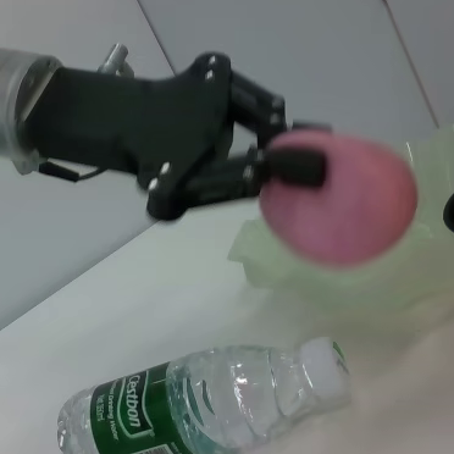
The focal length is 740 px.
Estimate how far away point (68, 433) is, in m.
0.467
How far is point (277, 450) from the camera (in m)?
0.425
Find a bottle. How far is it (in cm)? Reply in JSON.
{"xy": [219, 402], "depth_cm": 42.4}
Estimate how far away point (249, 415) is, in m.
0.426
